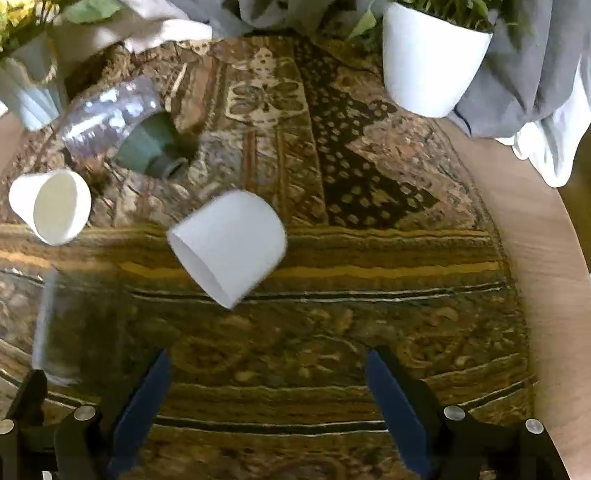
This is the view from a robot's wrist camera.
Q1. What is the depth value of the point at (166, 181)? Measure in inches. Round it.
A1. 12 inches

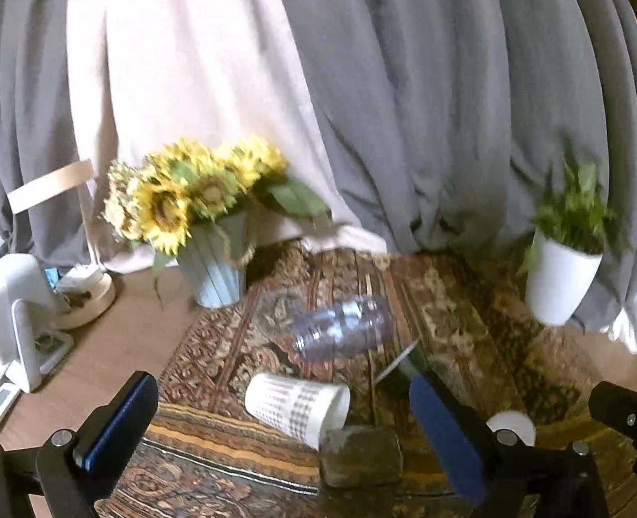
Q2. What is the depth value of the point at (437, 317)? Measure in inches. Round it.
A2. 18 inches

